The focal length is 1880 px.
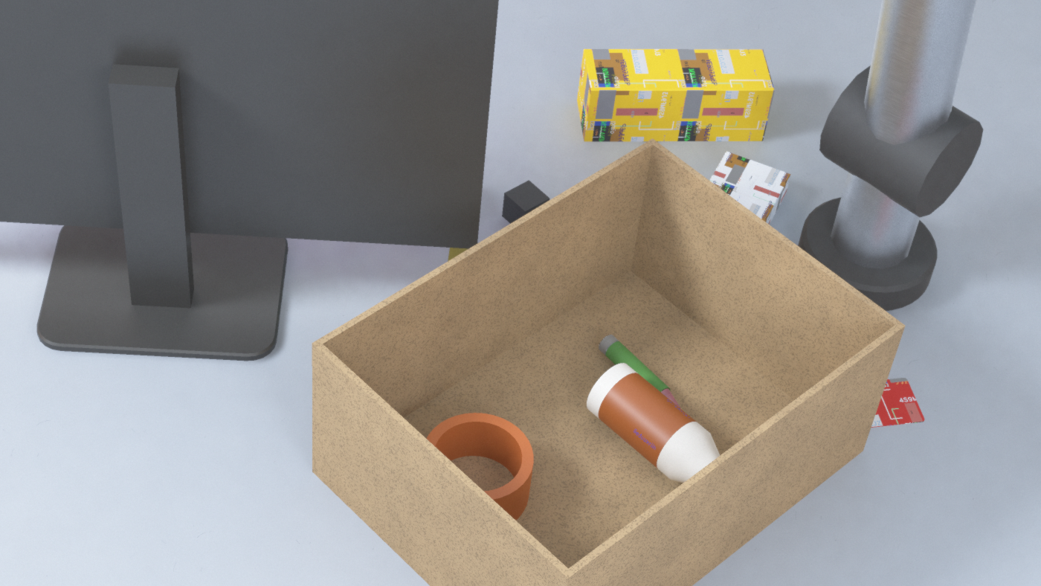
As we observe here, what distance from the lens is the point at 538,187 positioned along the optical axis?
75.71 inches

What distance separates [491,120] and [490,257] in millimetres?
381

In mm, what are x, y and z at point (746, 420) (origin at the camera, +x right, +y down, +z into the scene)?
(208, 117, 1726)

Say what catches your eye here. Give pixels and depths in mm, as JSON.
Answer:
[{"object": "box", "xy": [674, 94], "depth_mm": 1939}, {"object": "monitor", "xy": [231, 152], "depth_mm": 1651}]

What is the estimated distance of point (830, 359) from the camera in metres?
1.68

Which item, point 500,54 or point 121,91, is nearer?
point 121,91

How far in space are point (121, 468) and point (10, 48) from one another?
372mm

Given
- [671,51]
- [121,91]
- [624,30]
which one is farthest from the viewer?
[624,30]

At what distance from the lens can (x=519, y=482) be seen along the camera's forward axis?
5.236 feet

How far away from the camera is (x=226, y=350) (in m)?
1.73

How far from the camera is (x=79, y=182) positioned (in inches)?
66.05

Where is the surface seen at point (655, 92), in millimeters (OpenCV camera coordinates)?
(139, -206, 1934)

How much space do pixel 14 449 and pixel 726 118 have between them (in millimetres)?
802

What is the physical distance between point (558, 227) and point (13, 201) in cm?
49.3

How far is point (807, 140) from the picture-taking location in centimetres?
200.6

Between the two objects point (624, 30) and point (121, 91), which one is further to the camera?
point (624, 30)

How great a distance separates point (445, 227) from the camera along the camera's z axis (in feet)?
5.63

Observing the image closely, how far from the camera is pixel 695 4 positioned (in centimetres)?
215.2
